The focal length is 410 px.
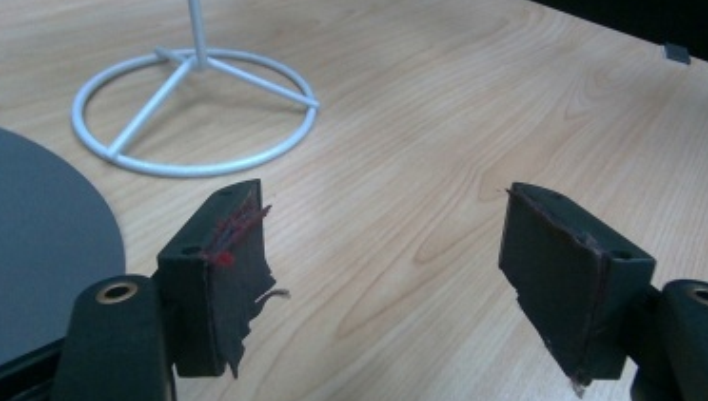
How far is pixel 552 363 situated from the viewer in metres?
0.154

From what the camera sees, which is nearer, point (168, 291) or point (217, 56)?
point (168, 291)

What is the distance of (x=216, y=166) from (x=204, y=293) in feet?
0.477

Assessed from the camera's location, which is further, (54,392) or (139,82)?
(139,82)

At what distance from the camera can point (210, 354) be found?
73mm

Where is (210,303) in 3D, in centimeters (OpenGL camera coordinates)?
(-2.5, -1.8, -7.0)

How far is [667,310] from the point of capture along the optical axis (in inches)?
2.48

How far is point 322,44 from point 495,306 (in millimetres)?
250

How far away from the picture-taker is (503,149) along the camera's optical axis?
0.836ft

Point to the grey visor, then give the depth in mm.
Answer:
[10, 227], 141 mm

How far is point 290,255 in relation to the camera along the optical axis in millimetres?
175

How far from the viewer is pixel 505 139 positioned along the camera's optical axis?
10.32 inches

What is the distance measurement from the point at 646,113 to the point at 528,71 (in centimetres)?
9.2

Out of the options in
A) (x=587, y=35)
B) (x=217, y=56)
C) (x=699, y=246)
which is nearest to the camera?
(x=699, y=246)

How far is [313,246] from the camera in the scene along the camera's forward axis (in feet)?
0.594

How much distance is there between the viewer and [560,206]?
0.089 meters

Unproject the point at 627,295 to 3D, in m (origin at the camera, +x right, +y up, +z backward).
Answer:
(0.046, -0.016, -0.071)

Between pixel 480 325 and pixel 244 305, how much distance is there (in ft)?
0.355
